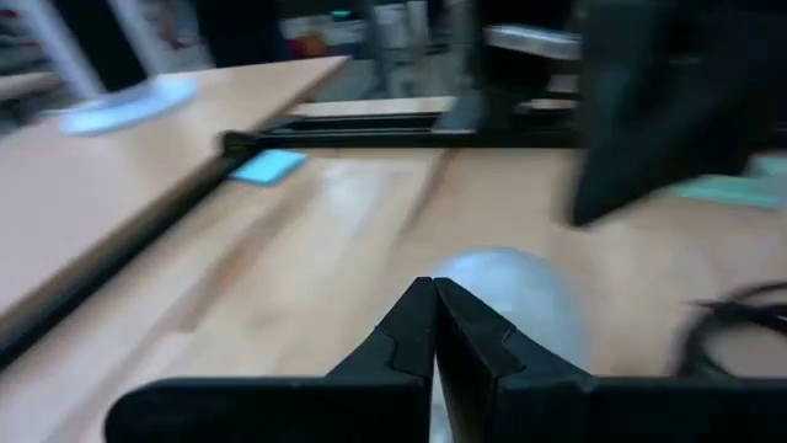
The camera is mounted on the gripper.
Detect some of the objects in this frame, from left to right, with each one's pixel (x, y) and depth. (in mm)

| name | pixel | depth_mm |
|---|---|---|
| white monitor stand | [98, 110] | 886 |
| light blue sticky note | [269, 167] | 552 |

